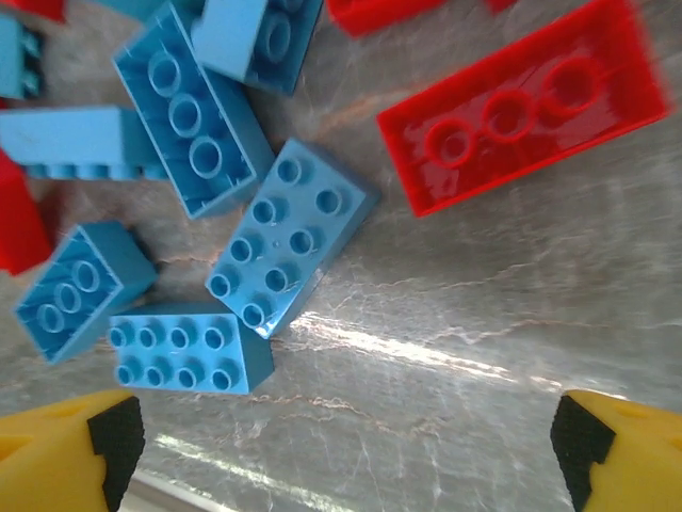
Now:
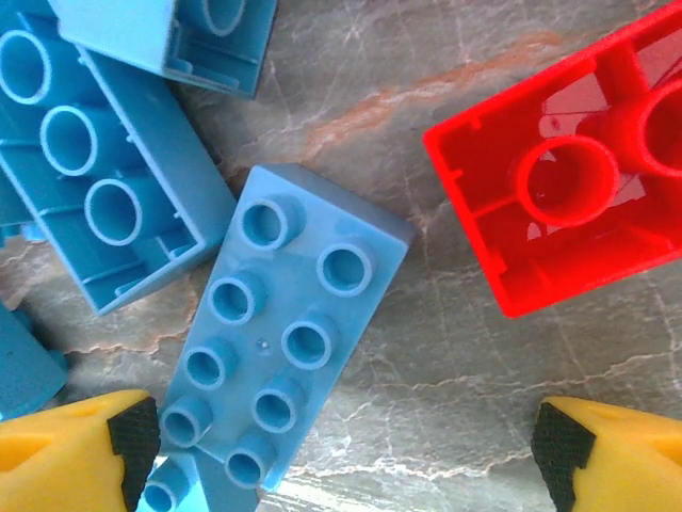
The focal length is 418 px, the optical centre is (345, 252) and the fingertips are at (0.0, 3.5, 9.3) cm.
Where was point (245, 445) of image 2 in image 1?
[255, 301]
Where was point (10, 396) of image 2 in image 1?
[125, 277]
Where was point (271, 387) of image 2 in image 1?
[276, 266]
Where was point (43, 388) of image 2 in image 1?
[143, 278]
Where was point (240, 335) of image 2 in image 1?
[264, 233]
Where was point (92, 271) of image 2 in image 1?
[189, 193]
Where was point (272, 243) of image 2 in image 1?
[292, 182]
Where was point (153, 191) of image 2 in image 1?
[230, 147]
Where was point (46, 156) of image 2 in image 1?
[171, 124]
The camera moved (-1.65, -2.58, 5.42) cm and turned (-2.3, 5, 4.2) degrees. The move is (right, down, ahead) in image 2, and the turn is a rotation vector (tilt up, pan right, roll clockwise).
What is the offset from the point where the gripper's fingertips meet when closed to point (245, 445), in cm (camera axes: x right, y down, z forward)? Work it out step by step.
Match in image 1: (255, 301)
Lens distortion: small
With the camera's turn undone = (255, 301) rotated by (2.3, -5, -4.2) degrees = (220, 293)
Parallax in y = 293 - 445 = -152 px
Pixels from centre = 293 - 252 = 41 px
Depth = (focal length × move down - pixels from centre × move ahead) / parallax = (418 × (-2.58) - 41 × 5.42) / (-152) = (-1078.44 - 222.22) / (-152) = -1300.66 / (-152) = 8.6 cm
Right of the camera = (x - centre x) × depth / focal length = (245 - 345) × 8.6 / 418 = -2.1 cm
Down from the camera = (y - centre y) × depth / focal length = (445 - 252) × 8.6 / 418 = 4.0 cm
Offset = (right, down, depth) - fingertips = (-2.1, 4.0, 8.6) - (0.0, 3.5, 9.3) = (-2.1, 0.5, -0.7) cm
Between the fingers? maybe
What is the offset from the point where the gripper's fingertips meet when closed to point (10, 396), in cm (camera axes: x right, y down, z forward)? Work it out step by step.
Match in image 1: (125, 277)
Lens distortion: small
With the camera's turn undone = (125, 277) rotated by (2.3, -5, -4.2) degrees = (79, 279)
Parallax in y = 279 - 396 = -117 px
Pixels from centre = 279 - 252 = 27 px
Depth = (focal length × move down - pixels from centre × move ahead) / parallax = (418 × (-2.58) - 27 × 5.42) / (-117) = (-1078.44 - 146.34) / (-117) = -1224.78 / (-117) = 10.5 cm
Right of the camera = (x - centre x) × depth / focal length = (10 - 345) × 10.5 / 418 = -8.4 cm
Down from the camera = (y - centre y) × depth / focal length = (396 - 252) × 10.5 / 418 = 3.6 cm
Offset = (right, down, depth) - fingertips = (-8.4, 3.6, 10.5) - (0.0, 3.5, 9.3) = (-8.4, 0.1, 1.2) cm
Between the fingers? no
